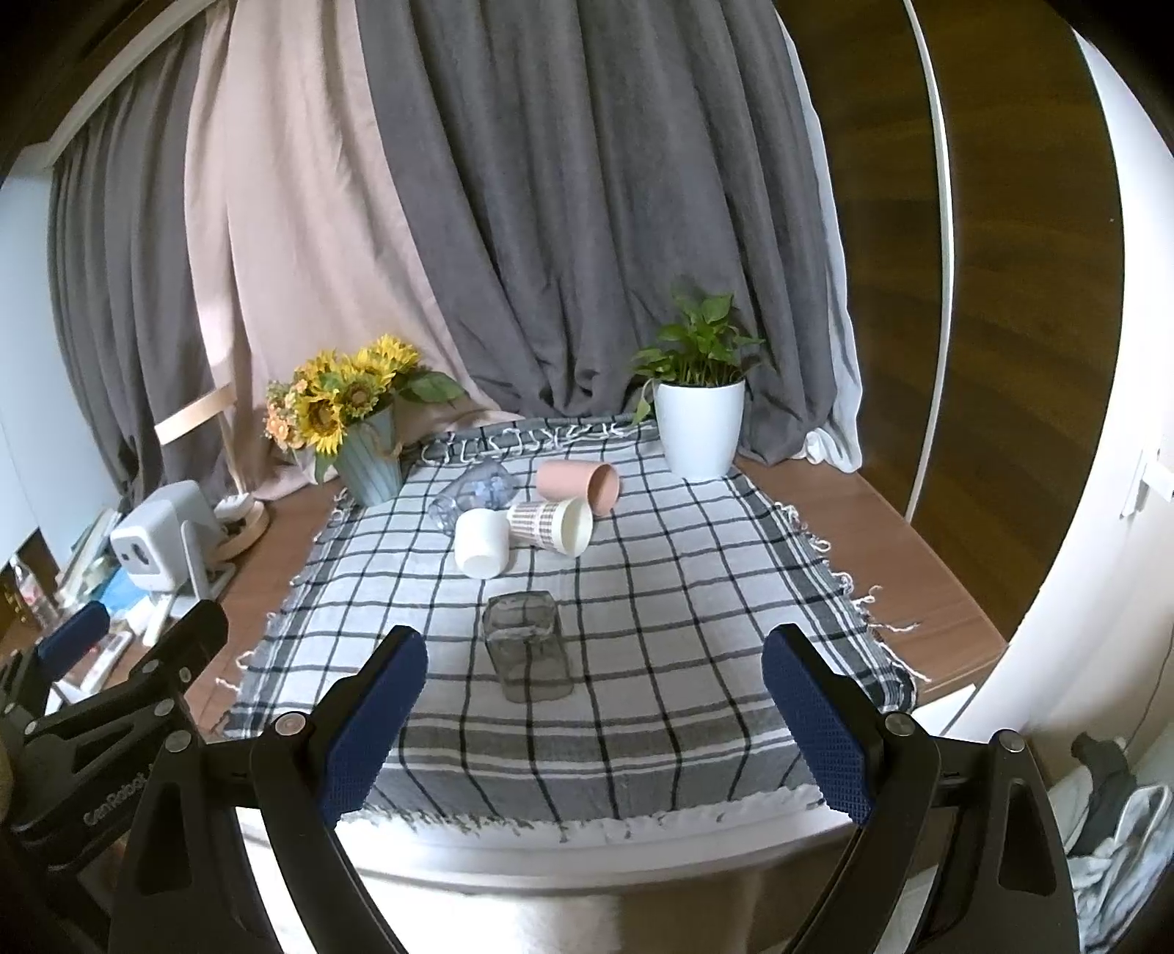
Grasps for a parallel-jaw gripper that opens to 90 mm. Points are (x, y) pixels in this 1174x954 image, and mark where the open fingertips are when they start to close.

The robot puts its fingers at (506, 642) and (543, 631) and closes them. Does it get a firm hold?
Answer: No

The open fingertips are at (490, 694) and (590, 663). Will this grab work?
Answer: No

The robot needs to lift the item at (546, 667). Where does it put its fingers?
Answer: [[478, 651], [569, 622]]

